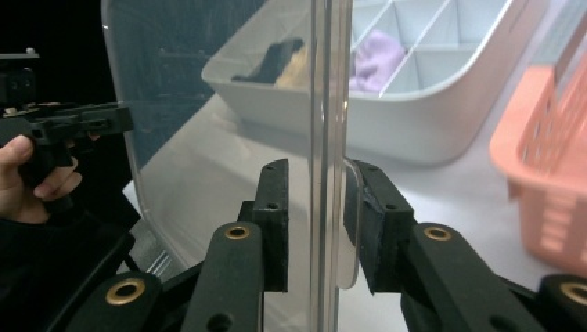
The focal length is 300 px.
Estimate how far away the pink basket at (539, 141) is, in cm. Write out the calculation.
True span ≈ 9.8 cm
Opposite edges: (538, 65), (538, 255)
Apparent span = 255 - 65 = 190 px
Depth = focal length × true span / apparent span = 300 × 9.8 / 190 = 15.5 cm
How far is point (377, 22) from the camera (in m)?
0.30
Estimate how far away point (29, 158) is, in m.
0.27
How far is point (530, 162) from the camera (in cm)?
14.3
